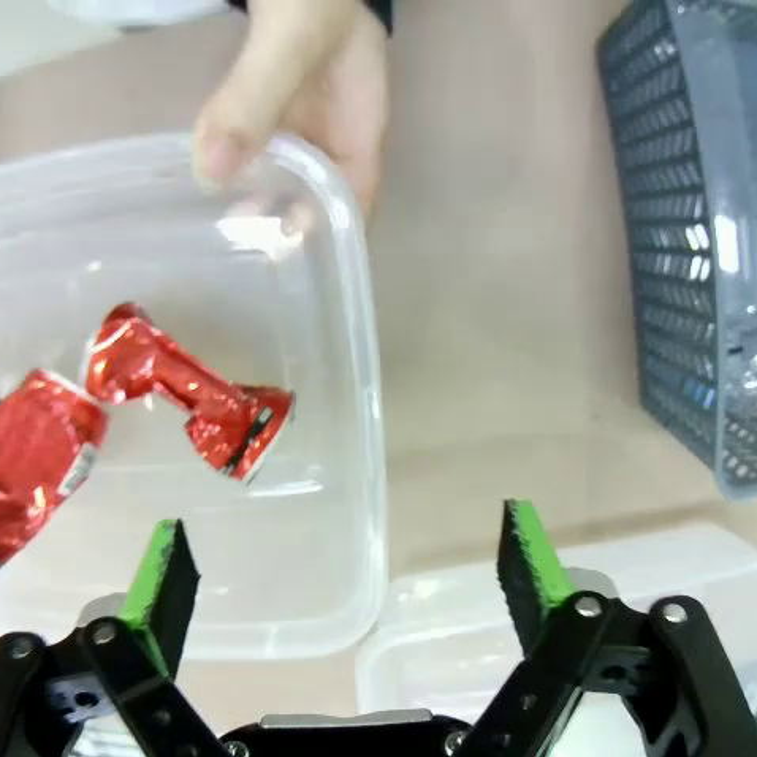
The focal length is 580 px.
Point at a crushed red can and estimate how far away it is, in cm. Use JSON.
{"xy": [133, 360], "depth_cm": 24.3}
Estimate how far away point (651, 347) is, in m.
0.34
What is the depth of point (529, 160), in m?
0.34
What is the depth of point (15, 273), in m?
0.28
